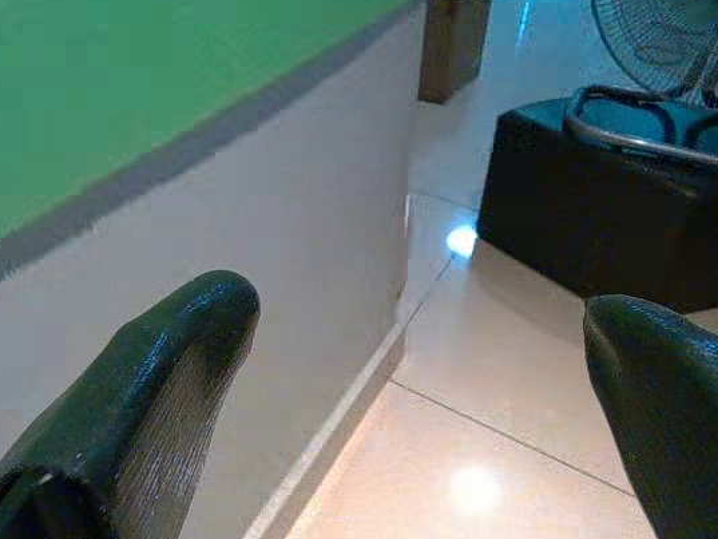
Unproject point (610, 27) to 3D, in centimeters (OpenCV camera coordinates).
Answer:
(39.8, -38.3, 84.0)

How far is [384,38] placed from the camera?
0.498 meters

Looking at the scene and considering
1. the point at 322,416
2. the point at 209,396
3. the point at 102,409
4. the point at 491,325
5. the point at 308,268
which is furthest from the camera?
the point at 491,325

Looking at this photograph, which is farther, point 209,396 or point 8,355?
point 8,355

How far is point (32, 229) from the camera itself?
260mm

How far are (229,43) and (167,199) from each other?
0.101 m

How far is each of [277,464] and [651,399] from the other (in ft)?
2.099

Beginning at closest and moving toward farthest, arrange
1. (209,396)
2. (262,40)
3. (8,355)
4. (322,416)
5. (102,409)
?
(102,409)
(209,396)
(8,355)
(262,40)
(322,416)

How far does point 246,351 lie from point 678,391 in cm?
7.1

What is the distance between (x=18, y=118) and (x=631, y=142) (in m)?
0.859

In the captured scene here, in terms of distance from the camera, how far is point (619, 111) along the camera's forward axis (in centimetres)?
94.3

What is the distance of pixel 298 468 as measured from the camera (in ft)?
2.346

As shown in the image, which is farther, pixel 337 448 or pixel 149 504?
pixel 337 448

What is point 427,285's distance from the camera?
40.40 inches

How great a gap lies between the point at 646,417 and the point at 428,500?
0.753 m

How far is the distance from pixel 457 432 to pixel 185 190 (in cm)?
63.3

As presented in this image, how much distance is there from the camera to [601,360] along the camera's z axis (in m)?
0.095

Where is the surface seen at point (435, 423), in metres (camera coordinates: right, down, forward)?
(0.119, 0.238, 0.844)

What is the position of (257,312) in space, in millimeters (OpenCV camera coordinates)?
(-20, 8, 107)

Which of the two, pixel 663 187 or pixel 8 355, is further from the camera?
pixel 663 187

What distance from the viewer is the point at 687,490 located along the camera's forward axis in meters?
0.071

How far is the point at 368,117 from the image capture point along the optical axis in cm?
52.9

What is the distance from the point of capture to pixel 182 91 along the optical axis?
0.309 m
